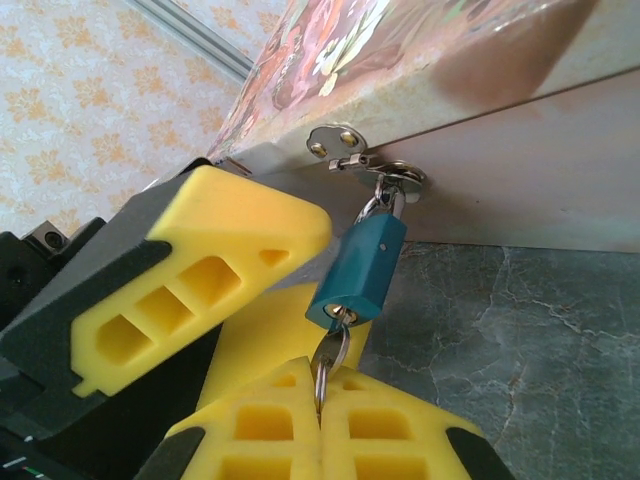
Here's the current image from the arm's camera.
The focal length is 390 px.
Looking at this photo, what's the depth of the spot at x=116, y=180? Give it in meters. 0.659 meters.
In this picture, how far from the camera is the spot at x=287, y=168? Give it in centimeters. 13.7 centimeters.
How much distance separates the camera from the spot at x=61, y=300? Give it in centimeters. 7.4 centimeters.
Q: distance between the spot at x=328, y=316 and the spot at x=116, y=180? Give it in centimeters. 67.7 centimeters.
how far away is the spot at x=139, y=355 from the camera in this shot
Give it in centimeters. 8.5 centimeters.
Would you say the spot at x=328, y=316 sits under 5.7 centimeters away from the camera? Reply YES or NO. NO.
